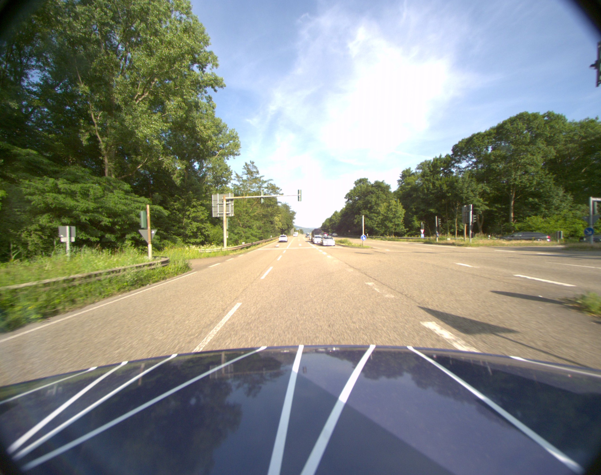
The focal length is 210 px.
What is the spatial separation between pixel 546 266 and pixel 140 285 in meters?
15.8

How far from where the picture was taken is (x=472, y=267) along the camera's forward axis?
9255 millimetres

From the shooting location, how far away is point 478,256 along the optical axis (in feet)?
41.5

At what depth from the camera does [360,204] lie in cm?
6439

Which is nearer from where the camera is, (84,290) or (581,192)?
(84,290)

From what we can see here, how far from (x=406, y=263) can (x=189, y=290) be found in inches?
392

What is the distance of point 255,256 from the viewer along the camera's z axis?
1793 cm

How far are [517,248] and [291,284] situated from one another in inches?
799

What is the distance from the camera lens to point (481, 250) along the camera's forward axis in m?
16.1

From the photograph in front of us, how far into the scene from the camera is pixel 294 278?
28.2 feet

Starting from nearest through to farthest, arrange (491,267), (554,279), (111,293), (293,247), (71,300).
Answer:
(71,300)
(111,293)
(554,279)
(491,267)
(293,247)

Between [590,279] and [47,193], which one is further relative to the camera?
[47,193]

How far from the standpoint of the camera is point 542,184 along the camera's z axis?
145 ft

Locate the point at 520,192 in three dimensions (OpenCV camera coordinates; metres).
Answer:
(47.97, -10.42, 46.28)

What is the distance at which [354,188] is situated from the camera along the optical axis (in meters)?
71.2

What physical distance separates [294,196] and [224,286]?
47.0 feet

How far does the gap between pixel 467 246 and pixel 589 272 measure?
14627mm

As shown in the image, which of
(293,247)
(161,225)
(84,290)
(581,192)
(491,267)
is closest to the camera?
(84,290)

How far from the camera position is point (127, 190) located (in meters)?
22.9

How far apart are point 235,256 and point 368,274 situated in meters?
13.2

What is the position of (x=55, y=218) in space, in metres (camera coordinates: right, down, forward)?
(-19.70, -1.68, 16.92)

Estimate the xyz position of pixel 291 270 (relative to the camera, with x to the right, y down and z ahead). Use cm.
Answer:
(-51, 148, 1035)

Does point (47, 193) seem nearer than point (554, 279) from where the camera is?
No
